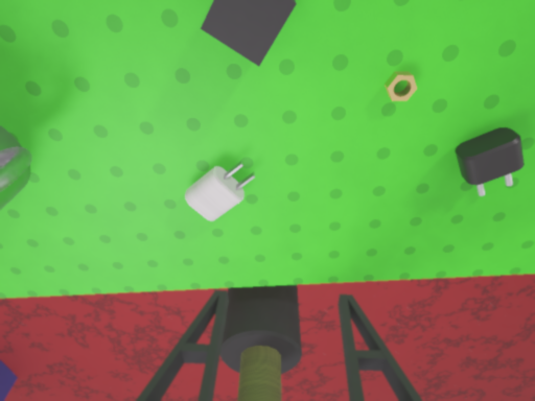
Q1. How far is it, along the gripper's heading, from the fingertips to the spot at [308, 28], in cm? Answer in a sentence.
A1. The approach-axis offset between the TCP and the spot at [308, 28] is 16.0 cm.

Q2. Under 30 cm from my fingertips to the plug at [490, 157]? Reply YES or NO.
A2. YES.

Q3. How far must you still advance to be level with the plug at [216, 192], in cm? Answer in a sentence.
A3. Along where the gripper points, the separation between its tips and the plug at [216, 192] is 13.6 cm.

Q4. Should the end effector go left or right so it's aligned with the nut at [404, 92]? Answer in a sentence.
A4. Compared with the jaws, the nut at [404, 92] is off to the right.

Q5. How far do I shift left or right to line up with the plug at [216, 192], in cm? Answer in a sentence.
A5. The left/right displacement of the plug at [216, 192] relative to the tool tip is 4.9 cm to the left.

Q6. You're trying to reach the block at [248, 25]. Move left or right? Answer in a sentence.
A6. With the gripper as reference, the block at [248, 25] sits to the left.

